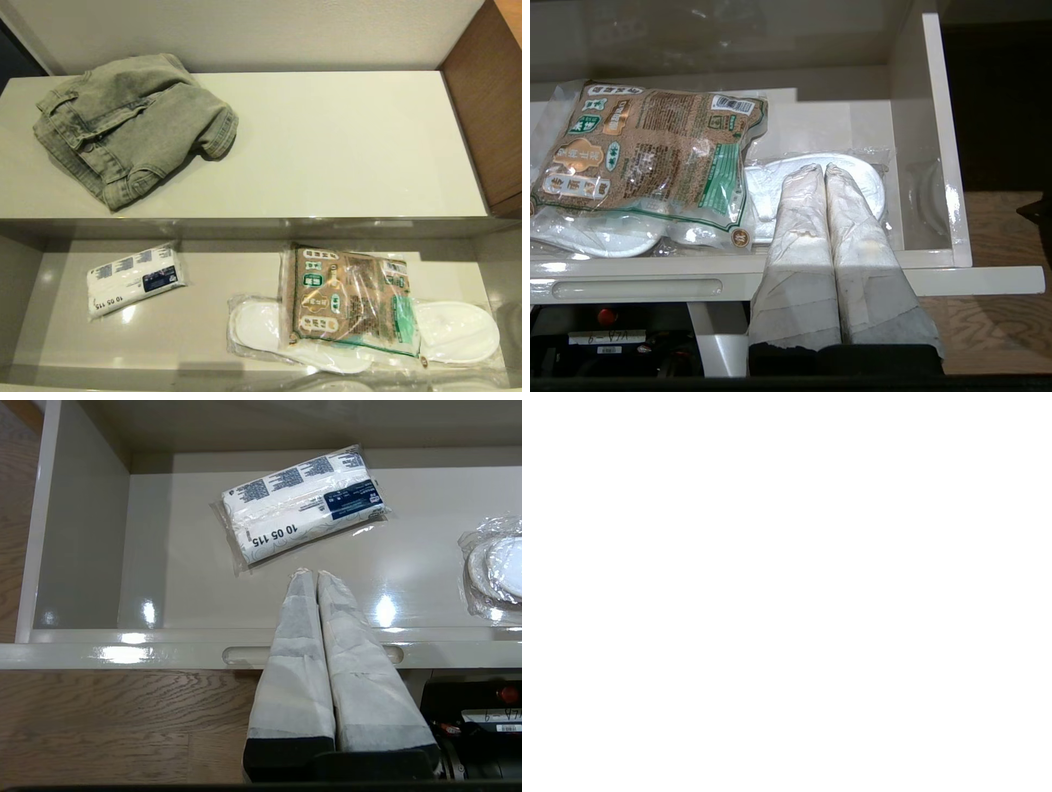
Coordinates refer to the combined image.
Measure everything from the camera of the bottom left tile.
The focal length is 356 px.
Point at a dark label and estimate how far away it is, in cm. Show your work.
Location: (353, 500)
Endpoints: (328, 508), (376, 490)
Size in pixels = sqrt((376 - 328)^2 + (508 - 490)^2) = 51 px
Actual size ≈ 6.6 cm
Depth = focal length * actual size / size in pixels = 356 * 6.6 / 51 = 46.1 cm
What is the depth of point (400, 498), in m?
0.478
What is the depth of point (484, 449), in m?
0.487
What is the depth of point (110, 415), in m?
0.417
